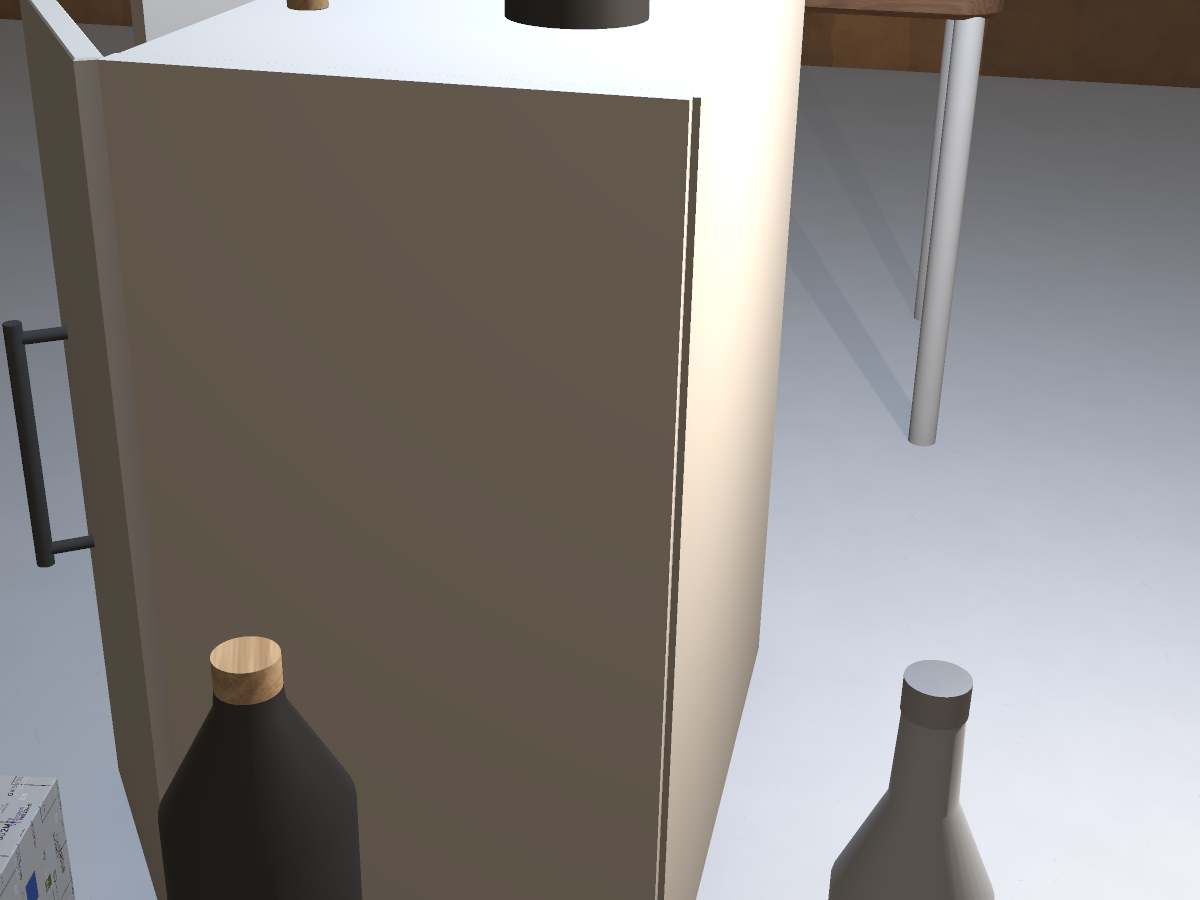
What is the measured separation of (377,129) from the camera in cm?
70.2

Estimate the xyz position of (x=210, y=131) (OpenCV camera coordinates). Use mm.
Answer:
(-174, -143, 719)

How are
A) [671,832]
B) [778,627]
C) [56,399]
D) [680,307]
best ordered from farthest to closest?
[56,399]
[778,627]
[671,832]
[680,307]

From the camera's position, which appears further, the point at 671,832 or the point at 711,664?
the point at 711,664

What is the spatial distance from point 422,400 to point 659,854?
0.276m

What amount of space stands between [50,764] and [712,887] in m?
0.475

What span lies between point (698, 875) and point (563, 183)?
0.509 m

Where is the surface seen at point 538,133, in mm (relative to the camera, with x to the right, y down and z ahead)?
(-26, -135, 687)

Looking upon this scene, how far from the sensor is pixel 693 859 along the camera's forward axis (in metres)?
0.977

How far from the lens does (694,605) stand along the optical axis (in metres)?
0.842

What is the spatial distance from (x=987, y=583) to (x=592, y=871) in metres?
0.657

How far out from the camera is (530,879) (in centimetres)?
85.6

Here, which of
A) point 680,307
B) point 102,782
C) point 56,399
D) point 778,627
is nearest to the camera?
point 680,307

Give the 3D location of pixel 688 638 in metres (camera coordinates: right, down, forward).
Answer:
(0.046, 0.098, 0.833)

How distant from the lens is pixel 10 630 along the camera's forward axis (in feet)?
4.246

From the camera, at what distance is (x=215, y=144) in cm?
72.1

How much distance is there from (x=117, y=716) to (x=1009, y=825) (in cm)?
60.3

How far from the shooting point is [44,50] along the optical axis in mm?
825

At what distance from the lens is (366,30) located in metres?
0.796

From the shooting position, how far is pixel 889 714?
3.971 feet

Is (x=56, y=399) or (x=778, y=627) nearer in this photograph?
(x=778, y=627)

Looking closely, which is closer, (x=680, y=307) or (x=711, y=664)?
(x=680, y=307)

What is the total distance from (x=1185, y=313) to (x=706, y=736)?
4.309 feet
